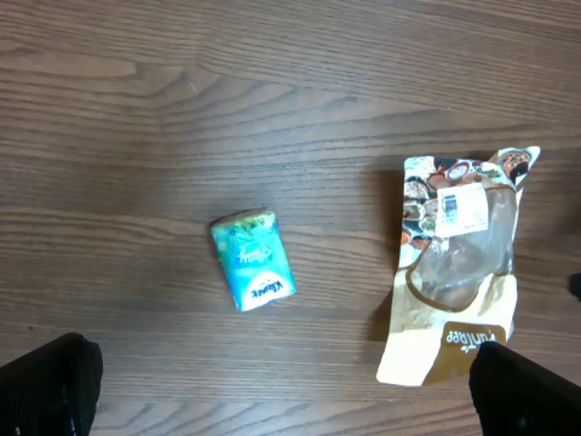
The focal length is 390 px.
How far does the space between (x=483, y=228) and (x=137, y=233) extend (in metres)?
0.284

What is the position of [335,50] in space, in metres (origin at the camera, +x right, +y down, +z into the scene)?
(0.039, -0.144, 0.339)

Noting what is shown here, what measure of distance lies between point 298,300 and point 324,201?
0.092m

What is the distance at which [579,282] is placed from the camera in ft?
1.047

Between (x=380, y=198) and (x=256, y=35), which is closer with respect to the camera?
(x=256, y=35)

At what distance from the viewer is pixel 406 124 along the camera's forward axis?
35.8cm

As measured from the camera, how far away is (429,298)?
332mm

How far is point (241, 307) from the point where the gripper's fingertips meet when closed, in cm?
23.1

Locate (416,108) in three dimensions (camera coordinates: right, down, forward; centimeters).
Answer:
(11.5, -9.9, 35.8)

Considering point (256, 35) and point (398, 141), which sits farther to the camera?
point (398, 141)

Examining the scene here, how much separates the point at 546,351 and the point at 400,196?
0.237 meters

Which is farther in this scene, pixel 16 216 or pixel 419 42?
pixel 419 42

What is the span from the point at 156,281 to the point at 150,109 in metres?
0.141

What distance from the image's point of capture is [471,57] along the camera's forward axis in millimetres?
364

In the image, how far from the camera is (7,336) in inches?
12.18

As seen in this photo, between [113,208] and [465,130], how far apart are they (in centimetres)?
32.1

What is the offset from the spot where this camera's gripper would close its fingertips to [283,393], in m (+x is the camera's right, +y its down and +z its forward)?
(-0.004, 0.127, 0.265)

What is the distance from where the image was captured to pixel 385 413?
0.383 m

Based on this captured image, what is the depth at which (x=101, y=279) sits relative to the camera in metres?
0.319

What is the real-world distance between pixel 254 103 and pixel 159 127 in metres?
0.081

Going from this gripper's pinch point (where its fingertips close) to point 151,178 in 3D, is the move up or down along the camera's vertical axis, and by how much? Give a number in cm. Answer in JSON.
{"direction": "up", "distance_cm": 6.6}

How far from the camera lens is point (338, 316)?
1.192 ft

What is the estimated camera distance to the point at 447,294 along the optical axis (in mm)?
335

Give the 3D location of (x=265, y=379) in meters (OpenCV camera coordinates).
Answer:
(-0.023, 0.147, 0.356)

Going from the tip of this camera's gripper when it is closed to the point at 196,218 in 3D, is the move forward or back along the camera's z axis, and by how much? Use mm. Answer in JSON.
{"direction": "forward", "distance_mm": 234}
